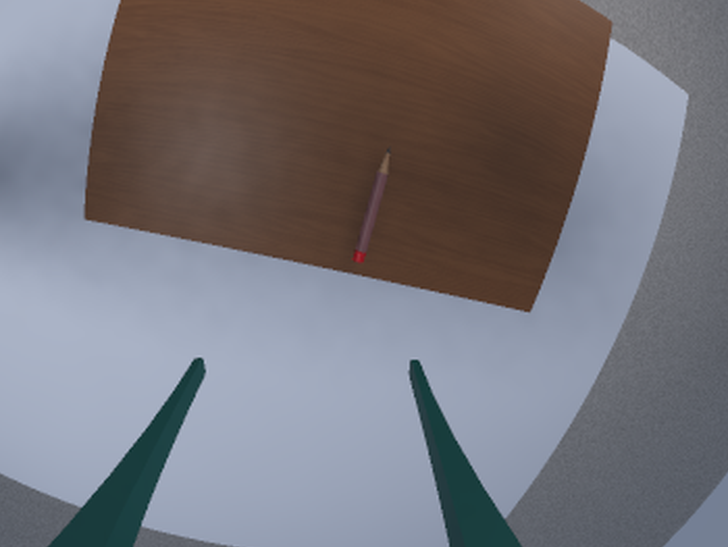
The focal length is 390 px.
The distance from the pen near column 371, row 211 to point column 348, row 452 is 29.1 cm.
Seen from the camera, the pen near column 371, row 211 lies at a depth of 32.4 cm.
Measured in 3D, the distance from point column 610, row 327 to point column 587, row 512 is 243.5 cm.
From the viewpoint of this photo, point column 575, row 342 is 41.7 cm away.
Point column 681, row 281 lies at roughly 134.9 cm from the camera.
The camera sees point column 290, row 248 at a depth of 33.8 cm.
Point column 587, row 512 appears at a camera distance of 191.8 cm.
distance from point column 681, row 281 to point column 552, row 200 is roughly 161.4 cm
